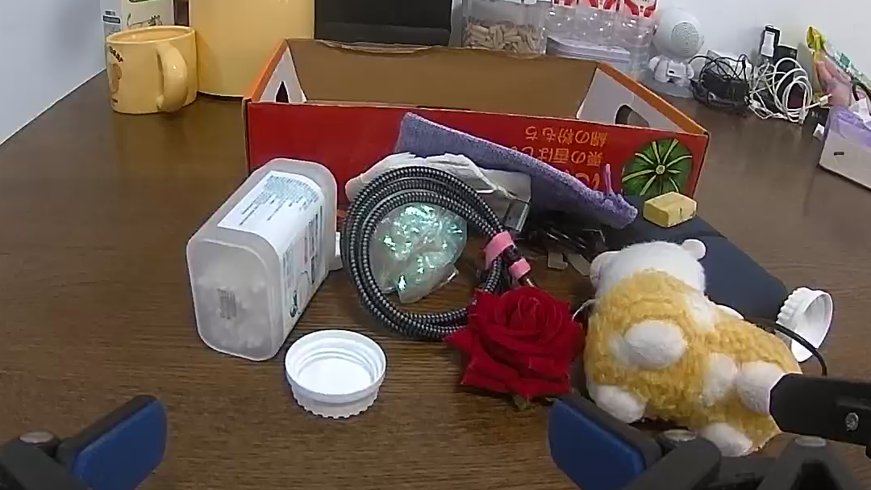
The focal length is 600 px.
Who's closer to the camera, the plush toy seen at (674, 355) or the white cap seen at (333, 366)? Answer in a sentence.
Comparing the plush toy seen at (674, 355) with the white cap seen at (333, 366), the nearer to the camera is the plush toy.

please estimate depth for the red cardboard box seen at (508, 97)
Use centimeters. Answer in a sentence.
Looking through the camera, the red cardboard box seen at (508, 97) is about 59.3 cm away.

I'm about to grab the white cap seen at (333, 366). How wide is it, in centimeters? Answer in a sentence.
A grasp on the white cap seen at (333, 366) requires a jaw opening of about 4.0 cm.

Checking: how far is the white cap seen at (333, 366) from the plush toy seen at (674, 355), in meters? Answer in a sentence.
The Euclidean distance from the white cap seen at (333, 366) to the plush toy seen at (674, 355) measures 0.137 m.

